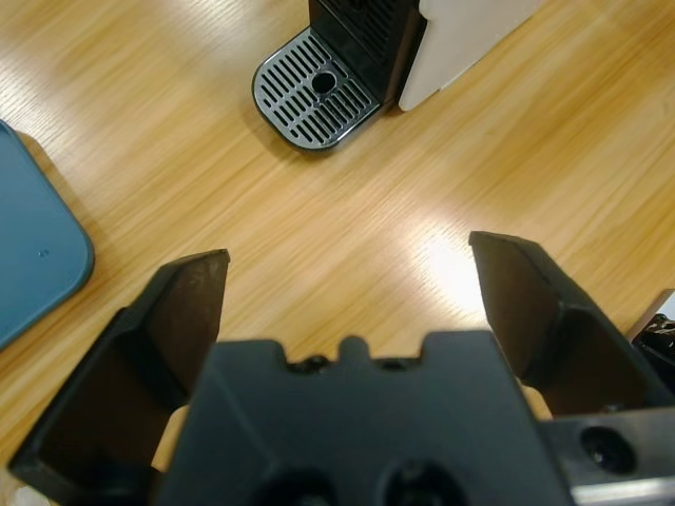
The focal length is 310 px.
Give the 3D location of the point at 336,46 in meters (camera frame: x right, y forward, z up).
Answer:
(-0.006, 0.237, 0.172)

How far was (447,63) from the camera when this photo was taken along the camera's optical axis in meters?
0.231

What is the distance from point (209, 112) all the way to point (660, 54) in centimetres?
44.0

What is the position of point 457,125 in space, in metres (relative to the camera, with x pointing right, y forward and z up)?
(0.099, 0.274, 0.129)

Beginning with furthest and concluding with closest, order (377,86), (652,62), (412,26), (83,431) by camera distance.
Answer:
(652,62) → (377,86) → (412,26) → (83,431)

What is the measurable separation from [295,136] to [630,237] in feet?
1.005

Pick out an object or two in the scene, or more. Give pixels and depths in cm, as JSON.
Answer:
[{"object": "blue tray", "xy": [32, 269], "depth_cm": 23.8}]

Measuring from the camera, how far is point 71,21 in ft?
0.835

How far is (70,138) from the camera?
249 mm

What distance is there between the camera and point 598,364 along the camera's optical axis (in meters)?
0.070

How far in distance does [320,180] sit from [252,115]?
78 mm

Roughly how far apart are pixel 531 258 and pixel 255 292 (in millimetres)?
209

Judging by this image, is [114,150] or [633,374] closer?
[633,374]

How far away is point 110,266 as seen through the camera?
0.246 m

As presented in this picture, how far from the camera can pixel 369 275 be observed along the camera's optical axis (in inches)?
10.27

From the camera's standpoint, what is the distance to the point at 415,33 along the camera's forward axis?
0.596 feet

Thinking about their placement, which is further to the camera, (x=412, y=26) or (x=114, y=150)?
(x=114, y=150)

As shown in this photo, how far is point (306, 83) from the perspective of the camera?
24.2cm
